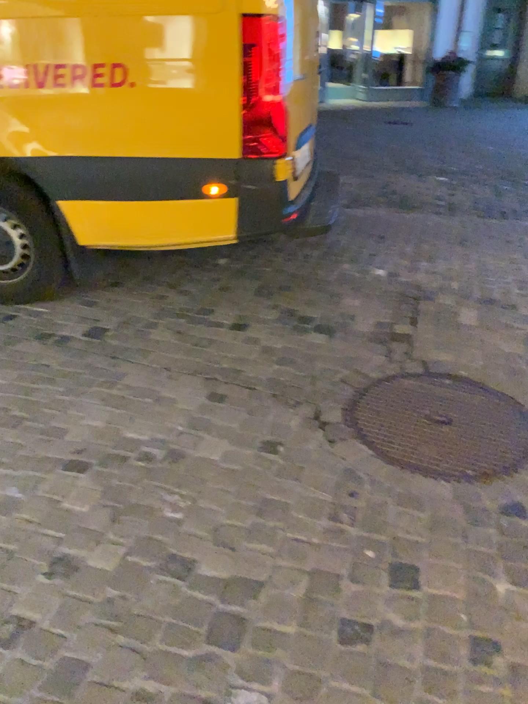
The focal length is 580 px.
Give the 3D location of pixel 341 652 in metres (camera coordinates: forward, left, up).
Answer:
(1.38, -0.18, -0.72)

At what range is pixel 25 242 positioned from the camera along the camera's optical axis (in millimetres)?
3059

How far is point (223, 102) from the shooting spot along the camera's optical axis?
8.39ft

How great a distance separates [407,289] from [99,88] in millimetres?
1941

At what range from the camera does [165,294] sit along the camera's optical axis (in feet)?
10.9

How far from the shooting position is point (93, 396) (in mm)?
2416

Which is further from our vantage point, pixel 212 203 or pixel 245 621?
pixel 212 203

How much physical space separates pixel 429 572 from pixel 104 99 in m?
2.31

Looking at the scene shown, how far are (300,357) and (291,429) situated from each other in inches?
21.8

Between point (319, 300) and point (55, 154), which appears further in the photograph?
point (319, 300)

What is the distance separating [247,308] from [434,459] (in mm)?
1431

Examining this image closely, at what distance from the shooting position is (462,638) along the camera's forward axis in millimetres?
1407

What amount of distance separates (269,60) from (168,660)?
7.29ft

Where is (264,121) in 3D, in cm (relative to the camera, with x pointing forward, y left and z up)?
(257, -1, 98)

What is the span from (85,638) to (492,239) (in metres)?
3.87

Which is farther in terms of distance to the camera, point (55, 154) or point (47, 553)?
point (55, 154)

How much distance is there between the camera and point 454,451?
6.92ft

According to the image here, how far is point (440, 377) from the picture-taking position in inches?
101

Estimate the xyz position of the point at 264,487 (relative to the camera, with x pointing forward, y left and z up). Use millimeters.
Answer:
(1918, -4, -468)

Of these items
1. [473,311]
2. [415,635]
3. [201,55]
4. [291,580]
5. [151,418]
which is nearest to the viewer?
[415,635]

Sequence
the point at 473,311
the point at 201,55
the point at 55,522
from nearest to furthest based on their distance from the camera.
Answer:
the point at 55,522 → the point at 201,55 → the point at 473,311

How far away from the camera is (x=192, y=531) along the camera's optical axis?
173cm

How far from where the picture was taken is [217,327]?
2.97 m
